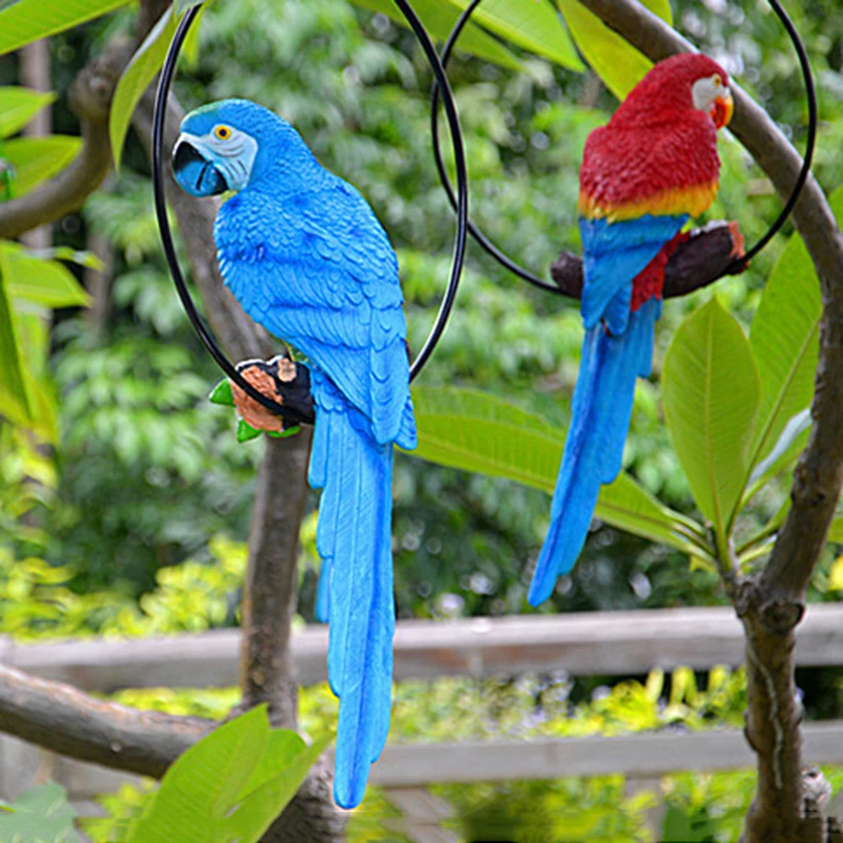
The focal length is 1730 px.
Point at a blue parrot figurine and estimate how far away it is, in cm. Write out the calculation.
Position in the image: (349, 362)
Edge pixels: (264, 109), (360, 797)
Apparent size = √((360 − 264)² + (797 − 109)²) = 695 px
Physical size ≈ 35.1 cm
Distance = focal length × physical size / apparent size = 1730 × 35.1 / 695 = 87.4 cm
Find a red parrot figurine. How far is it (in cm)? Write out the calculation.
Position in the image: (631, 273)
Edge pixels: (546, 598), (685, 54)
Apparent size = √((685 − 546)² + (598 − 54)²) = 561 px
Physical size ≈ 33.0 cm
Distance = focal length × physical size / apparent size = 1730 × 33.0 / 561 = 101.8 cm
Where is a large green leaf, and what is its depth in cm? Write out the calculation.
Position in the image: (531, 458)
Edge pixels: (414, 402), (703, 541)
Apparent size = √((703 − 414)² + (541 − 402)²) = 321 px
Physical size ≈ 20.6 cm
Distance = focal length × physical size / apparent size = 1730 × 20.6 / 321 = 111.0 cm
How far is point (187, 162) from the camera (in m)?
0.889
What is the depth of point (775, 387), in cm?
116.0
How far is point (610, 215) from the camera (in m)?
1.018
